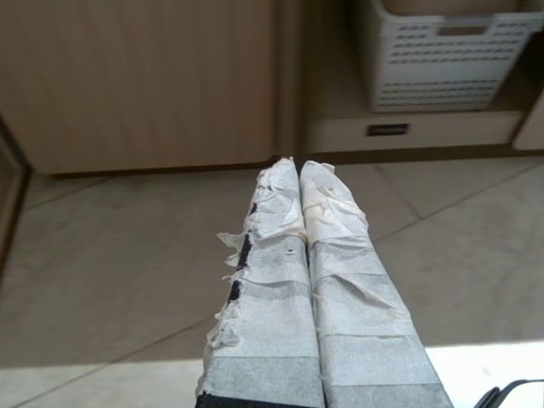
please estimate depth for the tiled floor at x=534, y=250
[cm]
Looks like 85.0 cm.
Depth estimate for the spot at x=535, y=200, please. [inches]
35.8 in or so.
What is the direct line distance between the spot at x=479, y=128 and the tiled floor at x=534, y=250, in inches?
The distance is about 8.9 in.
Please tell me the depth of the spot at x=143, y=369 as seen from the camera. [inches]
Roughly 28.6 in.
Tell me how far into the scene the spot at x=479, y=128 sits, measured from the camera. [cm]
I'd estimate 89.1 cm.
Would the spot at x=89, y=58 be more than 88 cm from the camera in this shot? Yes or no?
no
